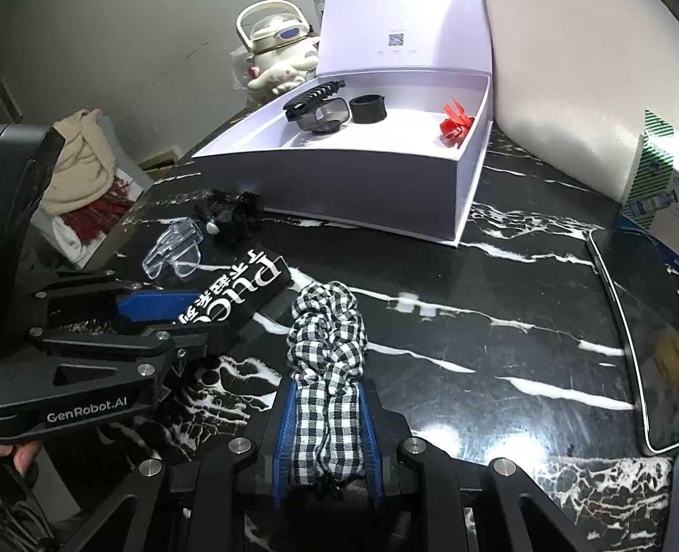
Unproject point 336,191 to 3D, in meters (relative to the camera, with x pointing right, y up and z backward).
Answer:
(-0.001, 0.054, -0.188)

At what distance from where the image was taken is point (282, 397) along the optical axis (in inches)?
3.84

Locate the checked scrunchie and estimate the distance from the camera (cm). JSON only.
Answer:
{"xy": [329, 327], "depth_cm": 12.8}

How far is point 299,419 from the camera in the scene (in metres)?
0.098

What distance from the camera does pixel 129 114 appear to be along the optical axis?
781mm

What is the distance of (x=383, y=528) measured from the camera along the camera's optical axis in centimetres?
8.6

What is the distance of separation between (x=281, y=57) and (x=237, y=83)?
13.4 centimetres

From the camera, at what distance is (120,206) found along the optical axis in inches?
29.78

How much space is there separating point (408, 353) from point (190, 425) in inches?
4.74

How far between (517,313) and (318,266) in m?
0.119

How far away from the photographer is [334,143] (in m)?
0.294

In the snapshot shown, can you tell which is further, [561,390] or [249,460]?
[561,390]

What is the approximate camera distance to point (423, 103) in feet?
1.005

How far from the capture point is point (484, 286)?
0.491ft

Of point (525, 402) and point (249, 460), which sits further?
point (525, 402)

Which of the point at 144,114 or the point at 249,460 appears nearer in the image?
the point at 249,460

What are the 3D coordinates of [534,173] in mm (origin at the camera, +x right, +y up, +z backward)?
(166, 92, -208)

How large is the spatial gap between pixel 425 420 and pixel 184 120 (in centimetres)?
100.6
